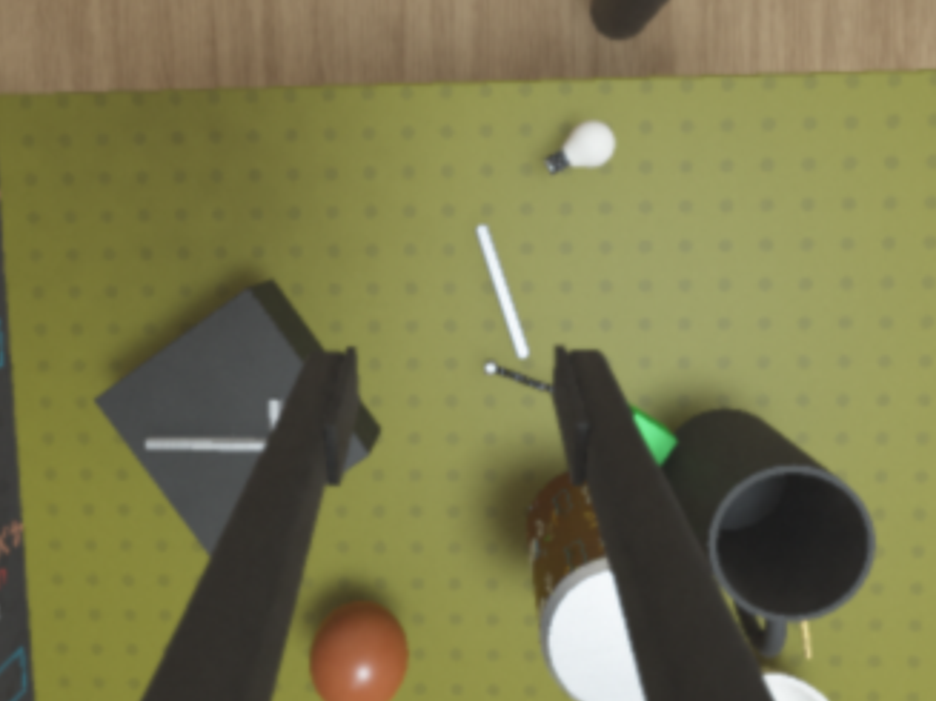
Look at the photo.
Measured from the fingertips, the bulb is 27 cm away.
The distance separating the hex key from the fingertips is 28 cm.
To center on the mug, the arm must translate right.
